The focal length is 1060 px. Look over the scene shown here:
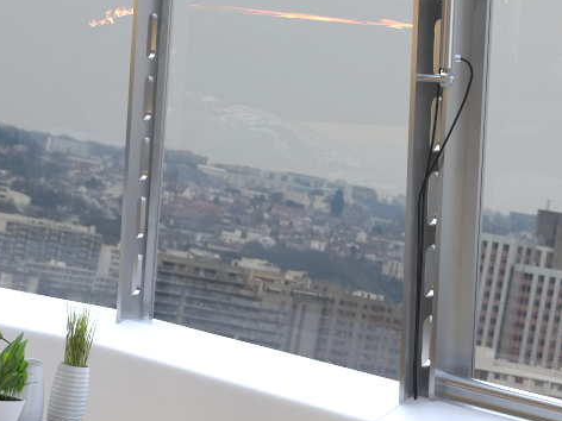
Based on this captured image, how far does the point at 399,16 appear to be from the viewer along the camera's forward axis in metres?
4.29

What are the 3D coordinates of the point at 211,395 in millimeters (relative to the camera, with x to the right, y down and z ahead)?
(-295, 785, 4484)

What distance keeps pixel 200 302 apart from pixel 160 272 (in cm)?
29

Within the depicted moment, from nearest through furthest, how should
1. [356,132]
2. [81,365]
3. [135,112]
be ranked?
[81,365] → [356,132] → [135,112]

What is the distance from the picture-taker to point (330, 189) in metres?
4.63

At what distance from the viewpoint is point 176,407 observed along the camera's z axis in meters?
4.58

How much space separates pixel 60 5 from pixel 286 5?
1.20m

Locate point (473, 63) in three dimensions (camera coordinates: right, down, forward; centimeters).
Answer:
(75, -57, 408)

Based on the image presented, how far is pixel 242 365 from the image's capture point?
461 cm

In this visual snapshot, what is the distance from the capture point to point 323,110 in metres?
4.58

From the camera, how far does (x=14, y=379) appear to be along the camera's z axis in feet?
11.5

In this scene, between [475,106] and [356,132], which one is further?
[356,132]

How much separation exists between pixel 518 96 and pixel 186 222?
6.08 ft

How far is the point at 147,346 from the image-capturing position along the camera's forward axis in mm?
4848

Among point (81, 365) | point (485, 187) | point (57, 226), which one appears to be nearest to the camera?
point (81, 365)

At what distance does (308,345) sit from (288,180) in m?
0.76

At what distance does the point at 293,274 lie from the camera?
4.82m

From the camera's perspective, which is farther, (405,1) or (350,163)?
(350,163)

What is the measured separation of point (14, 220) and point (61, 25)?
3.38ft

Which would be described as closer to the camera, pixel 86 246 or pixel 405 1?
pixel 405 1

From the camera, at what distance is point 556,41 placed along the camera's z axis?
3913 millimetres

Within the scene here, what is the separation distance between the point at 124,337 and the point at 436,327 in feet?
5.20

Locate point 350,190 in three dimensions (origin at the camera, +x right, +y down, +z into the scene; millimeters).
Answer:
(302, -85, 4567)
